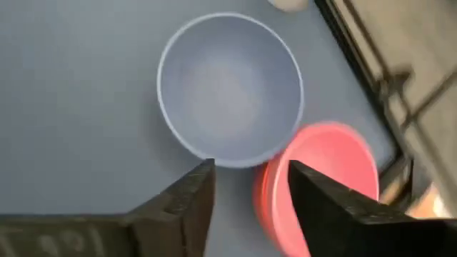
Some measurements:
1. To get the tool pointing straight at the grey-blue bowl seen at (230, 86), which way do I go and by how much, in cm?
Left: 1.1 centimetres and up: 0.0 centimetres.
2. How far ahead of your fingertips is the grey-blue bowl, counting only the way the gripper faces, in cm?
About 21.7 centimetres.
